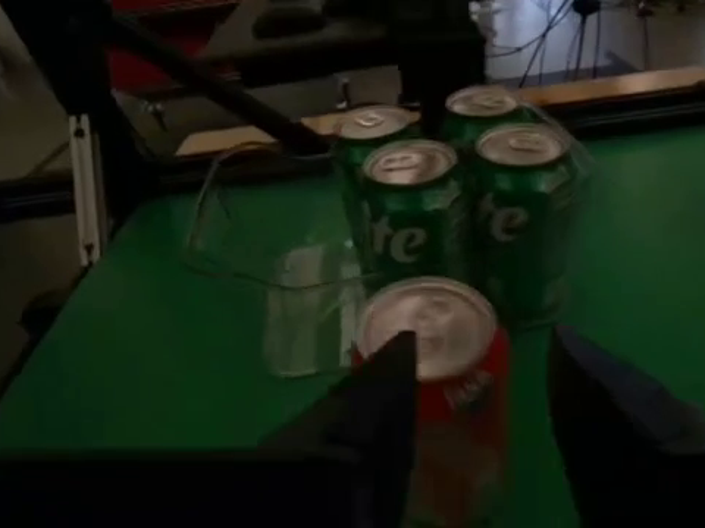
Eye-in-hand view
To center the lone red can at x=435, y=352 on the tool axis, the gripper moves 0.01 m left and 0.04 m down.
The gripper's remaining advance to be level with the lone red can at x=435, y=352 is 0.06 m.
